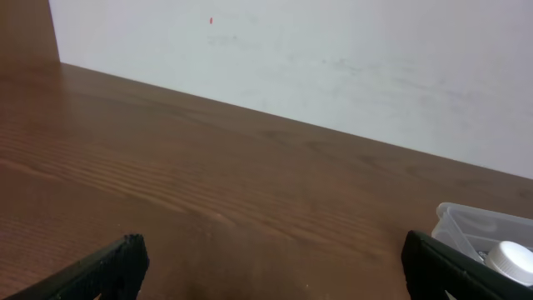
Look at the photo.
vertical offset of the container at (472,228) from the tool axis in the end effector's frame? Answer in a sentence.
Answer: Move the gripper 12.7 cm down.
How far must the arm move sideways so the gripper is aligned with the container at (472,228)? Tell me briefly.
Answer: Around 21.6 cm right.
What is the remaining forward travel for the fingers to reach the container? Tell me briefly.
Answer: About 14.8 cm along the axis.
